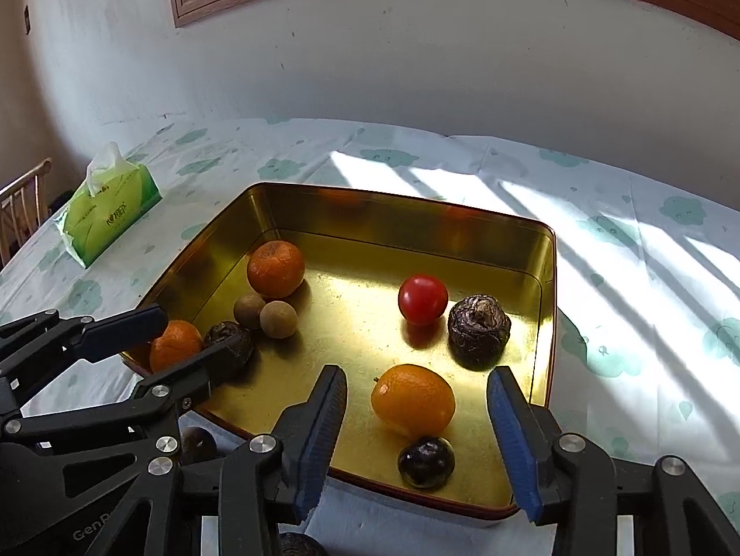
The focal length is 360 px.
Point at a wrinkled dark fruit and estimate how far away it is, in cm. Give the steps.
Position in the image: (477, 324)
Edges: (479, 294), (479, 366)
Size in the image = 366 - 294 = 72 px
Physical size ≈ 4.3 cm
Depth = focal length * physical size / size in the image = 360 * 4.3 / 72 = 21.5 cm
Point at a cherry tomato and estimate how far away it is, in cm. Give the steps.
Position in the image: (422, 295)
Edges: (398, 299), (448, 299)
Size in the image = 448 - 398 = 50 px
Physical size ≈ 3.0 cm
Depth = focal length * physical size / size in the image = 360 * 3.0 / 50 = 21.6 cm
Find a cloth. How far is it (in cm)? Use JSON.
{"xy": [715, 343], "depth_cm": 20.3}
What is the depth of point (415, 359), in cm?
21.2
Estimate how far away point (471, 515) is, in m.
0.114
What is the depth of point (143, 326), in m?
0.145
